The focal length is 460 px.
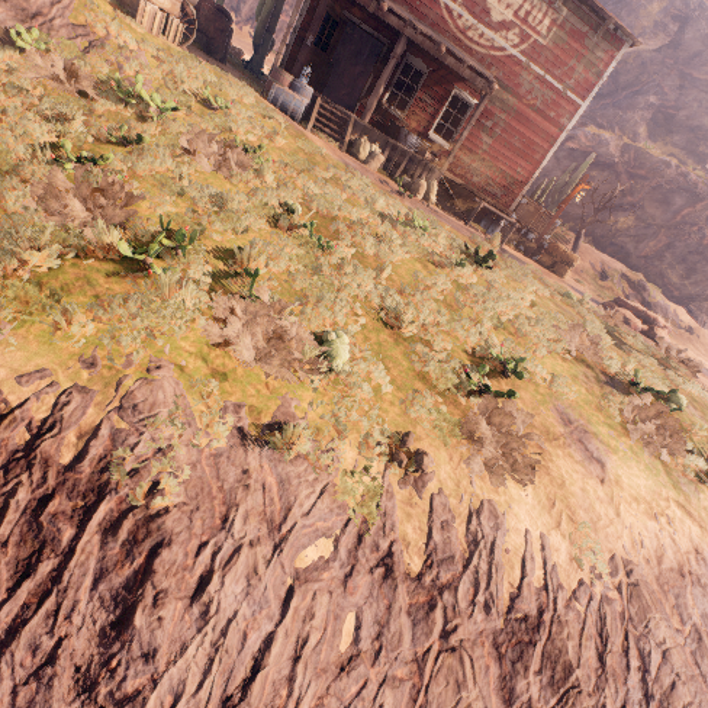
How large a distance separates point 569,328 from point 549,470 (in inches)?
155

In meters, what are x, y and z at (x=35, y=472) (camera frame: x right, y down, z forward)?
(-2.89, 1.08, 3.92)

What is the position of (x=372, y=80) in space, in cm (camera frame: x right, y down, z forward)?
(53, -914, 1673)

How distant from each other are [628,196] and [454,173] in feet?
62.9

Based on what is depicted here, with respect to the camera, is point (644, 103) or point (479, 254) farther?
point (644, 103)

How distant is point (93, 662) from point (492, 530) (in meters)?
4.44

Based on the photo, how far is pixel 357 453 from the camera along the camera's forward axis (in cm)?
542

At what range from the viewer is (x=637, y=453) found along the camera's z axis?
837cm

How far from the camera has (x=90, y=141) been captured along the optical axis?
25.9 ft

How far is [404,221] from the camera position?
429 inches

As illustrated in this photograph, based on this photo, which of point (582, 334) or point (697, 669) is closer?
point (697, 669)

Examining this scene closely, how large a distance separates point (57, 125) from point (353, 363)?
20.6 feet

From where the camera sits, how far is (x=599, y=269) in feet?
83.7

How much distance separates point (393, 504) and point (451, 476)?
1.00 meters

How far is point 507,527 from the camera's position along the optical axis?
18.9 feet

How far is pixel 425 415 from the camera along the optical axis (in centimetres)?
634

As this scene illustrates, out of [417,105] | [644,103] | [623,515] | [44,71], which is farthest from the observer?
[644,103]

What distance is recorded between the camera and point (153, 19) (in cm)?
1144

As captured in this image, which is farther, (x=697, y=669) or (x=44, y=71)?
(x=44, y=71)

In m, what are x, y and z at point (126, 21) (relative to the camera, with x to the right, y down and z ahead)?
(-5.08, -7.33, 10.66)

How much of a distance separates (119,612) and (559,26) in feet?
66.3

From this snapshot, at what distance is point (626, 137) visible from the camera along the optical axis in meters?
38.5

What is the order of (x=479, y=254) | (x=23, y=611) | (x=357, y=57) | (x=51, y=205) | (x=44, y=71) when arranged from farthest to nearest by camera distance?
(x=357, y=57), (x=479, y=254), (x=44, y=71), (x=51, y=205), (x=23, y=611)
